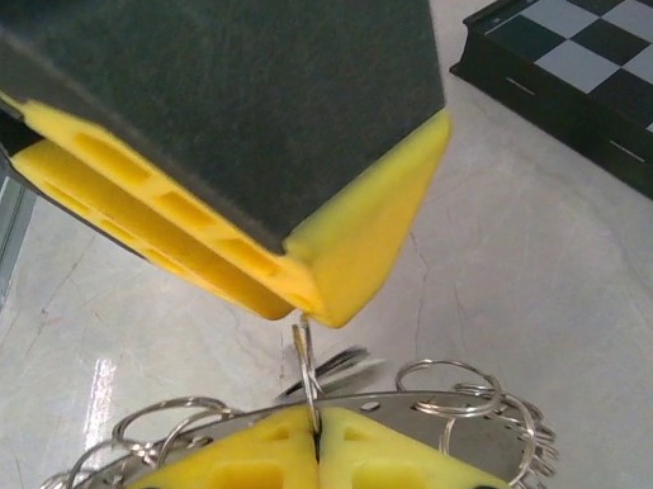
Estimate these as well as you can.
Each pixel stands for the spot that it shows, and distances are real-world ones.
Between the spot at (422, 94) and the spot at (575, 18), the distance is 36.0 cm.
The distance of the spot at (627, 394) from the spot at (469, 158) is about 16.5 cm.
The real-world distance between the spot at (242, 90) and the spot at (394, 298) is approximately 23.0 cm.
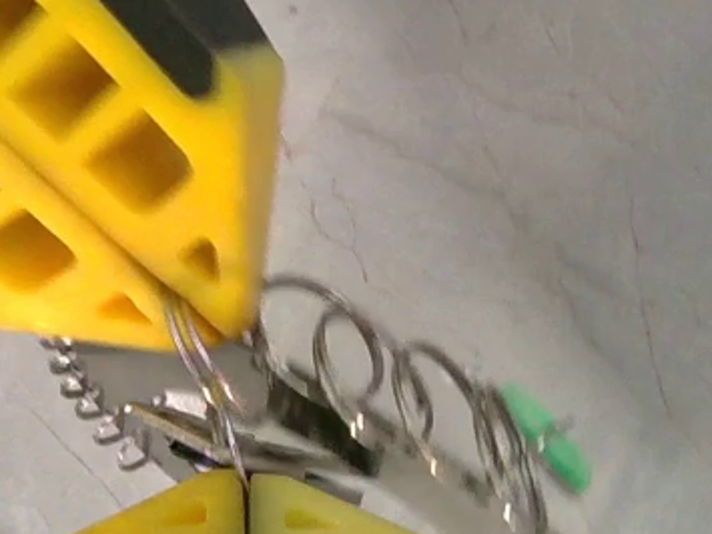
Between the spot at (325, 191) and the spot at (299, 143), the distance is 2.0 cm.
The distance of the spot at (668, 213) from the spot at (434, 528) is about 10.7 cm.
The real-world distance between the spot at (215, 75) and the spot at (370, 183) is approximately 17.1 cm.
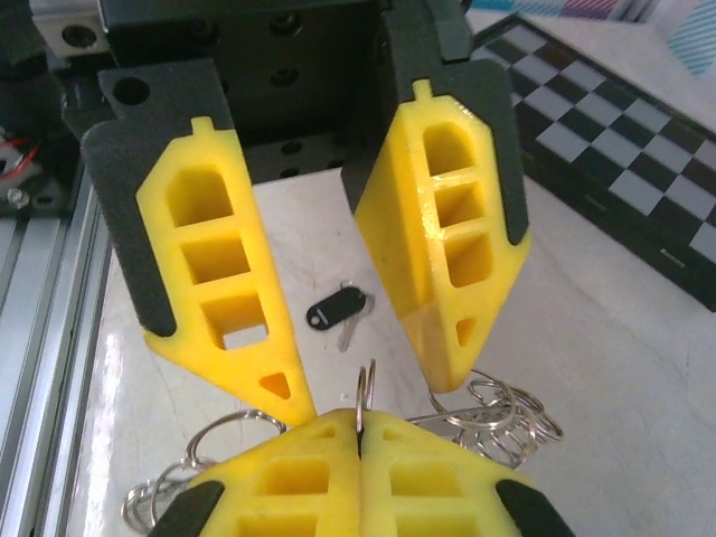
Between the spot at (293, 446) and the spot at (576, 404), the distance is 31.0 cm.
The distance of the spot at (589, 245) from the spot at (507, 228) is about 36.2 cm.
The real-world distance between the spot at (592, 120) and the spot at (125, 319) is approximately 46.3 cm.
